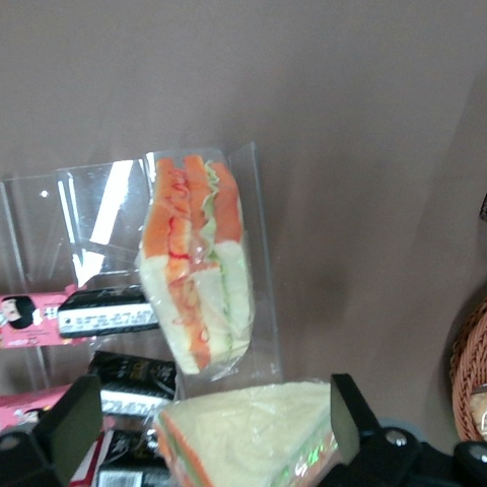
Prompt: Q: lateral offset of the sandwich at (196, 255) from the end effector's fingertips. Report lengths in mm. Just the number. Use signs: + is right. If something is missing from the image, reply 'unknown'.
Response: -15

